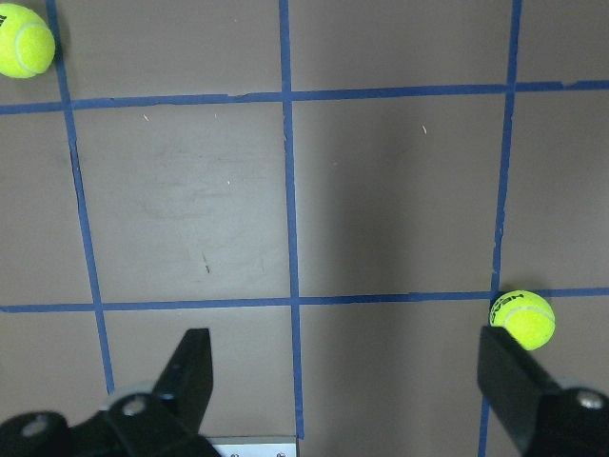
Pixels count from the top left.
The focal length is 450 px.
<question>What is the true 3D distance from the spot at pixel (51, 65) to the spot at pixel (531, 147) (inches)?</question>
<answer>20.7 inches</answer>
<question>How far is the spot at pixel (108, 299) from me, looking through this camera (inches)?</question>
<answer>21.2 inches</answer>
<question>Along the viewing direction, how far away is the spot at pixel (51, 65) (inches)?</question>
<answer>18.5 inches</answer>
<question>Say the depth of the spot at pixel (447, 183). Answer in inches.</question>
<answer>19.7 inches</answer>
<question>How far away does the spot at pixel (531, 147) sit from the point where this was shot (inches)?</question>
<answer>19.3 inches</answer>
